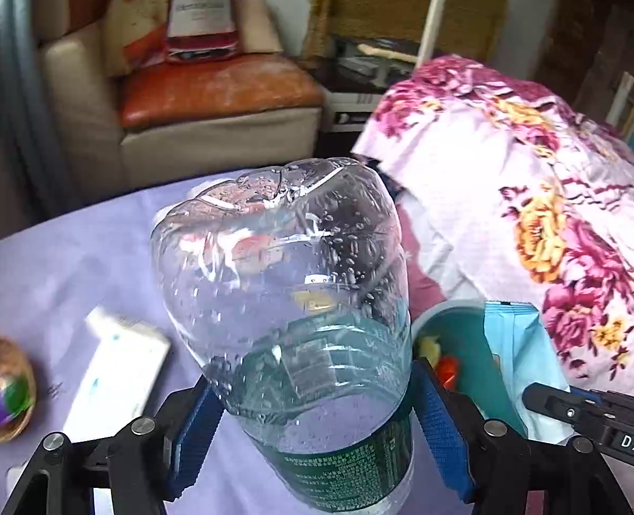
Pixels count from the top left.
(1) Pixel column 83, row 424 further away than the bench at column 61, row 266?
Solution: No
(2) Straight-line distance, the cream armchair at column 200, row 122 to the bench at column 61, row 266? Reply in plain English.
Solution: The distance is about 69.1 cm.
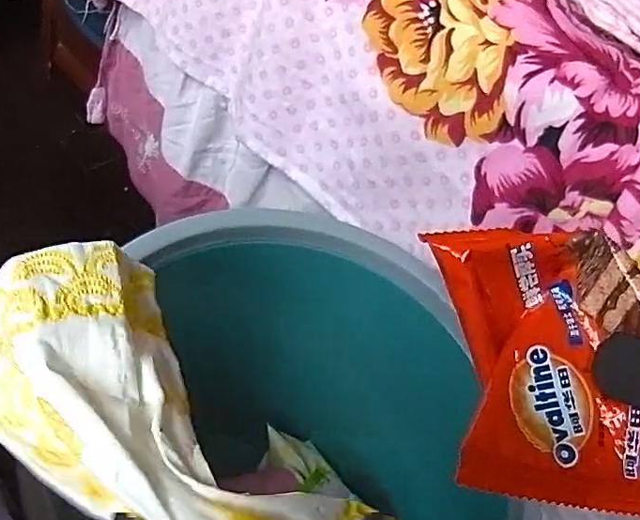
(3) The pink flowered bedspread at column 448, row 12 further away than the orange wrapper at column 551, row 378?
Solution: Yes
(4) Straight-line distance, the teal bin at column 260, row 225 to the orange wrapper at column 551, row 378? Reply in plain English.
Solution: The distance is about 17.0 cm.
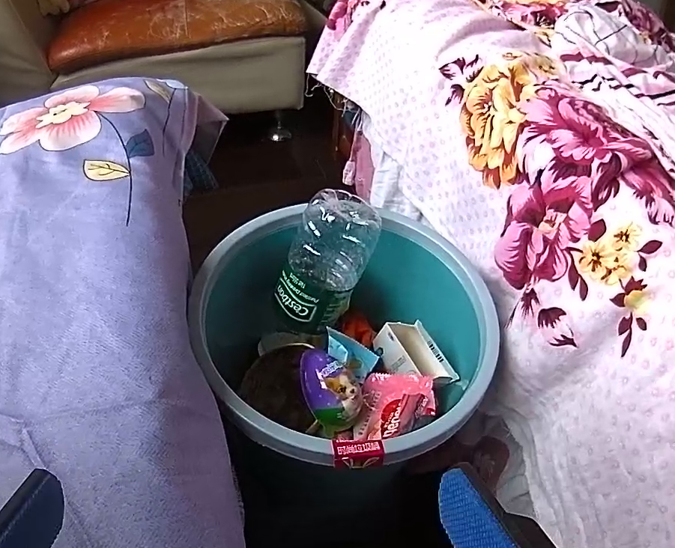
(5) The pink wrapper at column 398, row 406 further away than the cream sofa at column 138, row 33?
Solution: No
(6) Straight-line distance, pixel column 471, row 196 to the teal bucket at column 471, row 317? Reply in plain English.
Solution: The distance is about 12.4 cm.
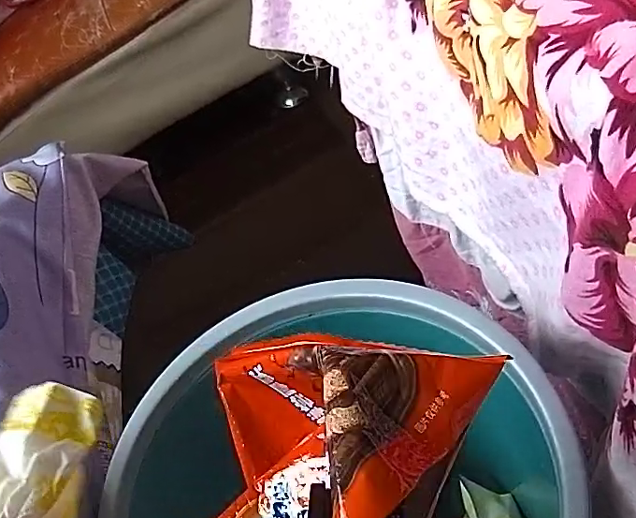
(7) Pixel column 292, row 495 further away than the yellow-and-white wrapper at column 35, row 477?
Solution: No
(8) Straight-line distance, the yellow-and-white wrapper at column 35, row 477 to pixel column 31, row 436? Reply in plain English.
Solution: The distance is about 1.6 cm.
